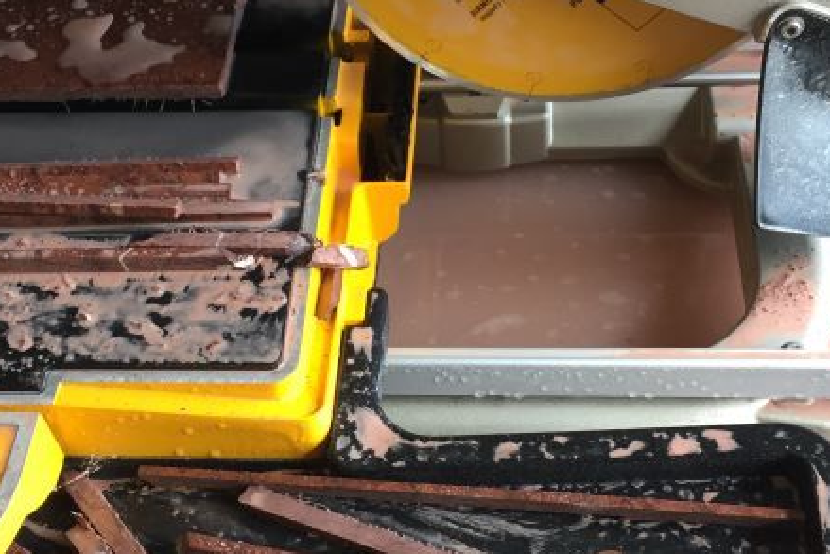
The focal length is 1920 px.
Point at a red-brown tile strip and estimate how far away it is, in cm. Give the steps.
Pixel: (483, 494)
Edge pixels: (137, 471), (800, 517)
Span in pixels = √((800 - 137)² + (517 - 471)²) = 665 px
Real span ≈ 34.1 cm
Distance from the camera = focal length · real span / span in pixels = 1920 · 34.1 / 665 = 98.5 cm
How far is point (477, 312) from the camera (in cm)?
120.6
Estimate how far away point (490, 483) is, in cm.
100.0
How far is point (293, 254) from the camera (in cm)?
101.8
